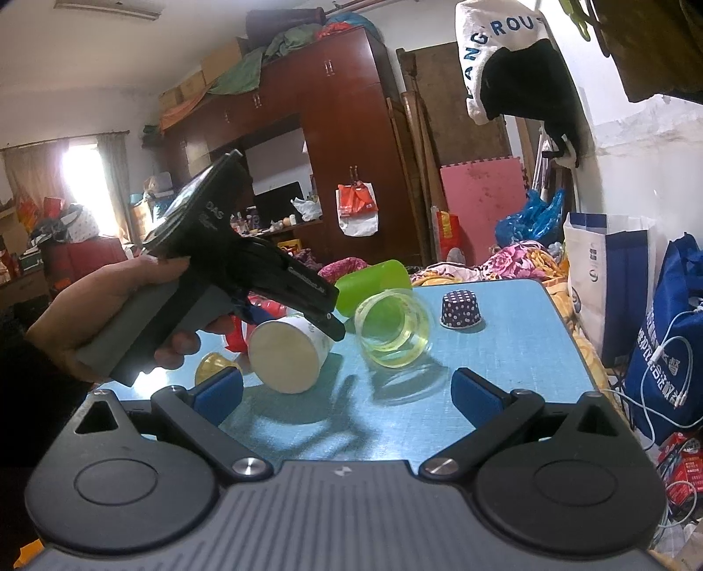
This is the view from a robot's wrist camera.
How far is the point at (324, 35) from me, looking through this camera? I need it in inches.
86.8 in
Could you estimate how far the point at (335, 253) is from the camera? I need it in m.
2.895 m
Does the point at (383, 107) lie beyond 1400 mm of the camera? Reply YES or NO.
YES
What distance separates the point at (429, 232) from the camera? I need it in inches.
106.1 in
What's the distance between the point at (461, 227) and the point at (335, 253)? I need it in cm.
114.6 cm
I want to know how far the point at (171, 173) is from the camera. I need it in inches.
137.7 in
